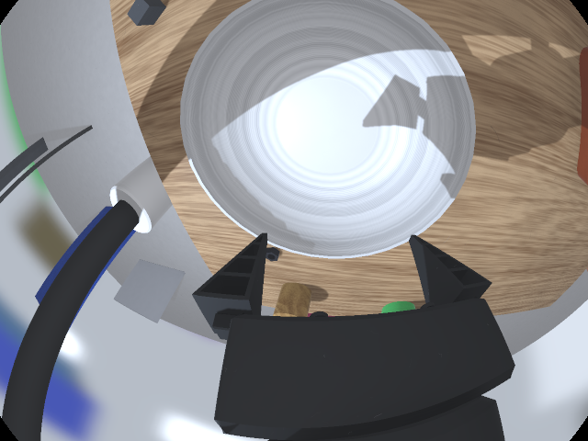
Q1. Which way is the cube from the gripper, left or right?
A1. Left.

Q2. Hey, is the hand aimed at the bowl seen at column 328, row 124 to within about 0.6 in?
A2. Nope.

Q3. How far forward is the cube, measured from the fingertips along where the gripper points?
A3. 3.7 in.

Q4. The gripper must shift which way to line up with the cylinder, left or right?
A4. Left.

Q5. Could you say whether the nut or pixel column 315, row 28 is closer to the end effector tips?
A5. Pixel column 315, row 28.

Q6. Pixel column 216, row 268 right of the gripper?
A6. Nope.

